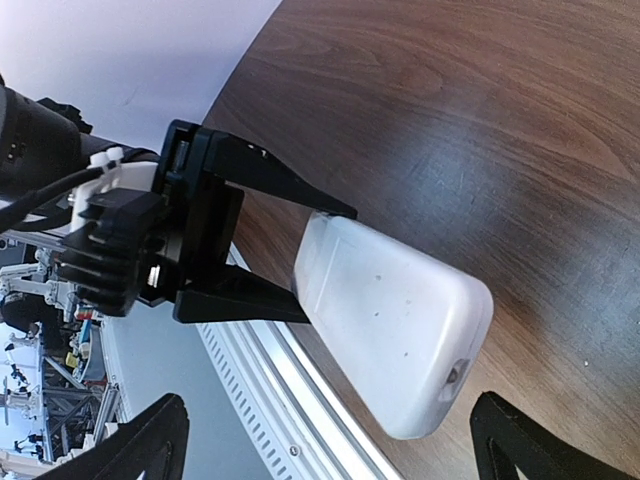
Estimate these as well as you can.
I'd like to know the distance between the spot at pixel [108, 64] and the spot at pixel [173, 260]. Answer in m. 0.547 m
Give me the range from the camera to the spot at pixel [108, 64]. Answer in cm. 46.9 cm
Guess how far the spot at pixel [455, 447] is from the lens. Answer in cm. 19.4 cm
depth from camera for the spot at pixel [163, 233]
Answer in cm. 15.6 cm
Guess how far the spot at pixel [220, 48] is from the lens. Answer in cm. 54.9 cm
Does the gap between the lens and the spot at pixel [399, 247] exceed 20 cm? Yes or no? no
